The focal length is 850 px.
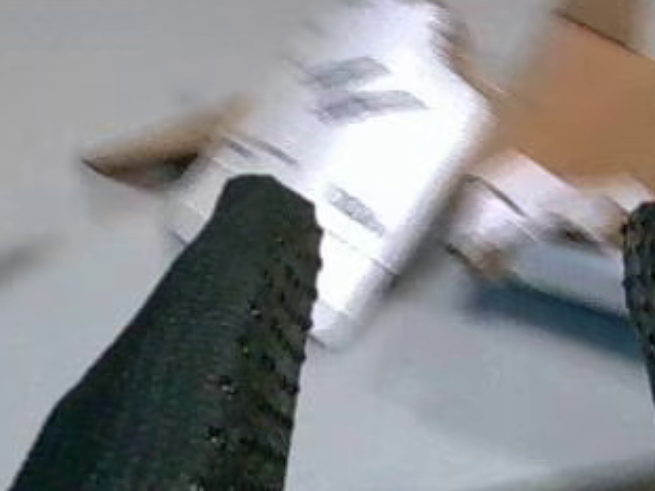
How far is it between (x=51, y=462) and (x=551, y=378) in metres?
0.231

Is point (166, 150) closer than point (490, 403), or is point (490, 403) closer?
point (490, 403)

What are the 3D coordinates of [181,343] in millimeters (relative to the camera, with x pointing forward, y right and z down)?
(71, -11, 8)

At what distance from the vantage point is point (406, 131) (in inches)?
11.01

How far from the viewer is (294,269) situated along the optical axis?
9.4 cm

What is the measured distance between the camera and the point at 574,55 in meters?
0.395

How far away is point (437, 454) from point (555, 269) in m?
0.064

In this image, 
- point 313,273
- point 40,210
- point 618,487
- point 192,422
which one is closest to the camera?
point 192,422

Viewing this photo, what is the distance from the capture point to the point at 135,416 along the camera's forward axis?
0.215 ft

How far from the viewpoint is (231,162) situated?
0.320 meters

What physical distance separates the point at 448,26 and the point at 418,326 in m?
0.104

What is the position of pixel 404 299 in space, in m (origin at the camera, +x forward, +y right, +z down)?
(0.303, 0.028, 0.018)

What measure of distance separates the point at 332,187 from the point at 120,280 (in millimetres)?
82

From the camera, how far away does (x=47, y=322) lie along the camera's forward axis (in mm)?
287

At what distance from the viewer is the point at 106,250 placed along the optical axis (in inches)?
12.49

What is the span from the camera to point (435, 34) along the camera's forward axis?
28.6cm

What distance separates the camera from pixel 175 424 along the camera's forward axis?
0.214ft

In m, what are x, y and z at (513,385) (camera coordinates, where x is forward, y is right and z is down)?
(0.274, 0.060, 0.044)

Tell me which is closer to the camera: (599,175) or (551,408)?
(551,408)

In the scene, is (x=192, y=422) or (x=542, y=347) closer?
(x=192, y=422)

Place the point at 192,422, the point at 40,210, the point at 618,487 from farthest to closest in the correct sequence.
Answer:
the point at 40,210, the point at 618,487, the point at 192,422

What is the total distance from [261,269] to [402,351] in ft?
0.681
